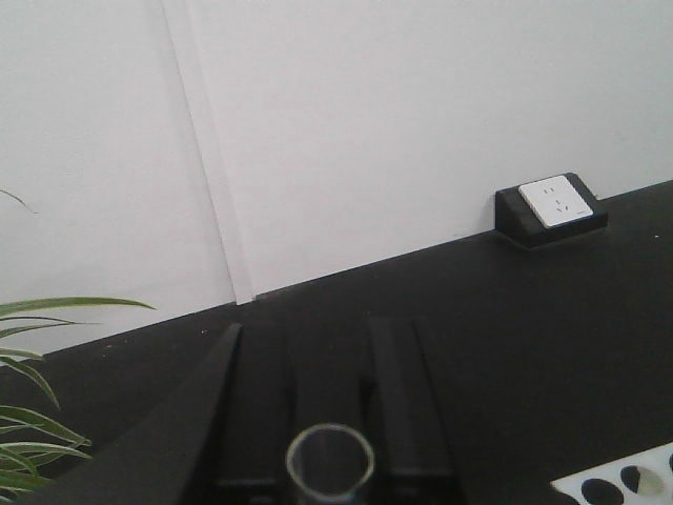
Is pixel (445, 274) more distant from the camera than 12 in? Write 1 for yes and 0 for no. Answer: 1
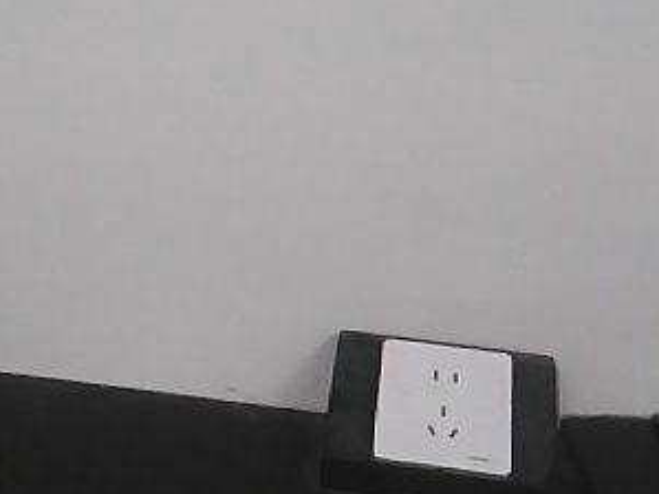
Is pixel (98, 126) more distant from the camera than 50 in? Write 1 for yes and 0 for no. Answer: 0
